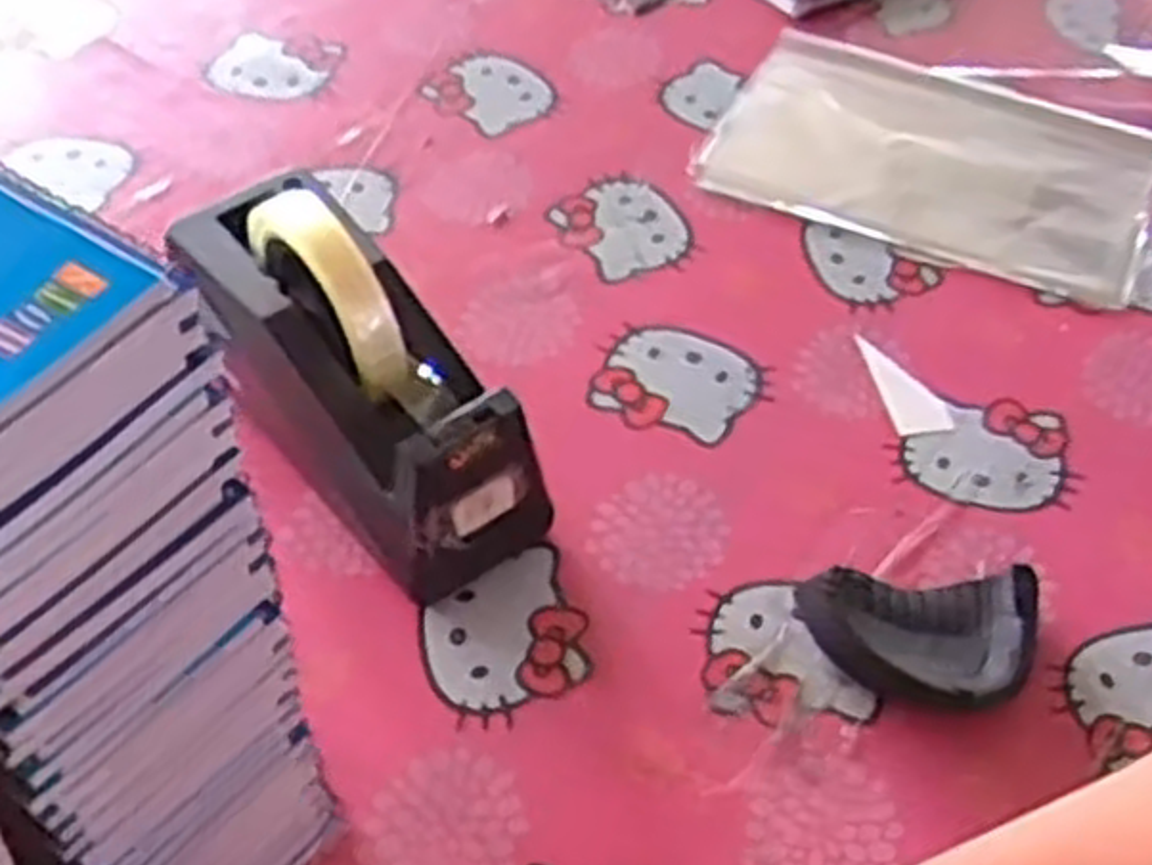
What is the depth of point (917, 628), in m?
0.568
